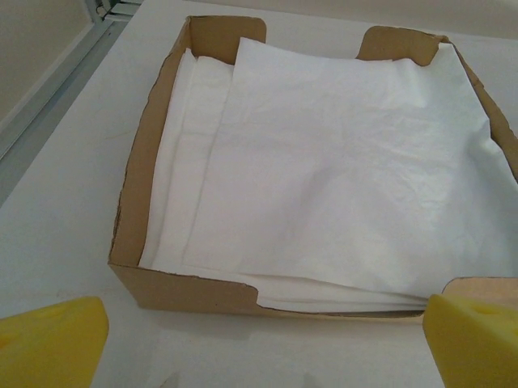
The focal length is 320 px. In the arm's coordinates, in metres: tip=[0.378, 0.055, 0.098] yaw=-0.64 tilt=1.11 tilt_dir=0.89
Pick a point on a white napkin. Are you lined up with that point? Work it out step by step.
White napkin: pixel (358, 174)
Going straight down, the gripper lands at: (251, 363)
Gap right in the image ~ 0.065 m
Gap up in the image ~ 0.103 m
Image right, in the arm's axes = (cos(yaw), sin(yaw)) = (cos(-0.64), sin(-0.64)) = (0.802, -0.597)
Image up, in the arm's axes = (-sin(yaw), cos(yaw)) = (0.597, 0.802)
Move = gap right * image right + gap up * image up = 0.065 * (0.802, -0.597) + 0.103 * (0.597, 0.802) = (0.114, 0.044) m
Target = tip + move = (0.378, 0.055) + (0.114, 0.044) = (0.492, 0.099) m
Length of the move = sqrt(0.114**2 + 0.044**2) = 0.122 m
Lined up (within 0.02 m)? 0.122 >= 0.02, so no
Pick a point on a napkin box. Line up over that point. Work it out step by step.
Napkin box: pixel (213, 36)
Going straight down, the gripper lands at: (251, 363)
Gap right in the image ~ -0.037 m
Gap up in the image ~ 0.227 m
Image right, in the arm's axes = (cos(yaw), sin(yaw)) = (cos(-0.64), sin(-0.64)) = (0.802, -0.597)
Image up, in the arm's axes = (-sin(yaw), cos(yaw)) = (0.597, 0.802)
Move = gap right * image right + gap up * image up = -0.037 * (0.802, -0.597) + 0.227 * (0.597, 0.802) = (0.106, 0.204) m
Target = tip + move = (0.378, 0.055) + (0.106, 0.204) = (0.484, 0.259) m
Length of the move = sqrt(0.106**2 + 0.204**2) = 0.230 m
Lined up to begin with (within 0.02 m)? 0.230 >= 0.02, so no
